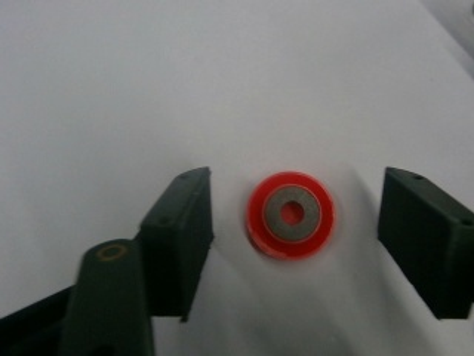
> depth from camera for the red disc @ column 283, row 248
10.3 centimetres
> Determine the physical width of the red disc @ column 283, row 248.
2.9 centimetres
